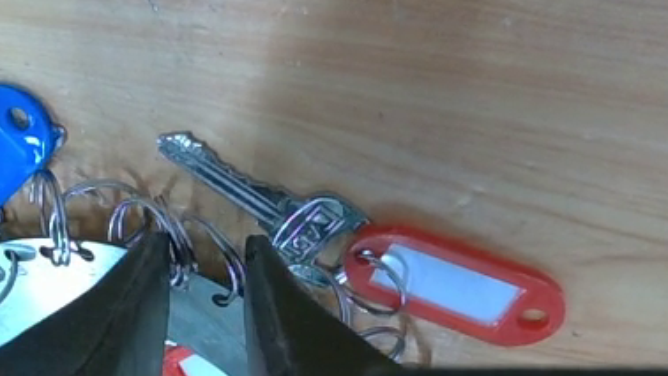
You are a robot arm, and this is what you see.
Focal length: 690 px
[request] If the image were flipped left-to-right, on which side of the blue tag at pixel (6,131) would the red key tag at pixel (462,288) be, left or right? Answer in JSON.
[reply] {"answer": "left"}
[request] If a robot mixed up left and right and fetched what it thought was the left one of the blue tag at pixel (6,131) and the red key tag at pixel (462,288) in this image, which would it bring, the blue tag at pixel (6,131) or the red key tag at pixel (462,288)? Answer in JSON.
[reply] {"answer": "the red key tag"}
